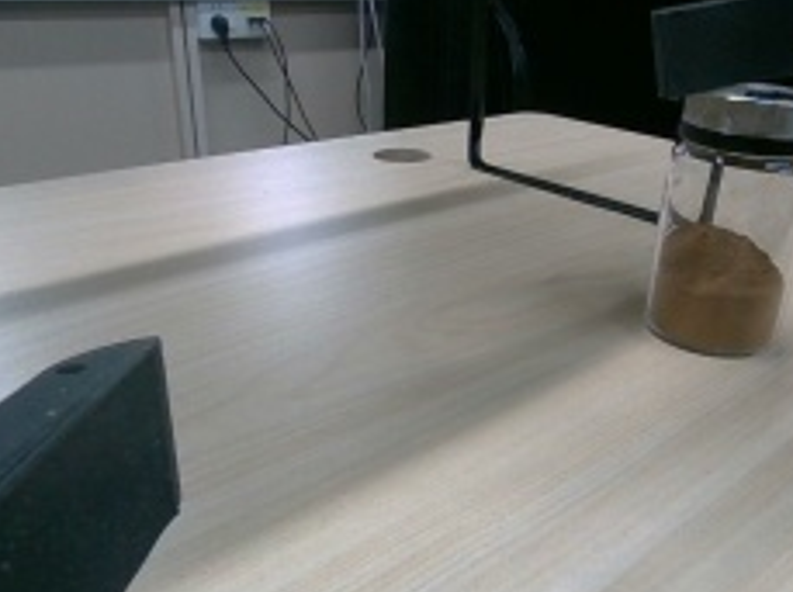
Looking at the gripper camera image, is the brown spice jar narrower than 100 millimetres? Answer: yep
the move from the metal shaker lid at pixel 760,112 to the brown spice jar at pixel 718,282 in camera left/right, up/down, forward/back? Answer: 6 millimetres to the left, 62 millimetres down and 31 millimetres forward
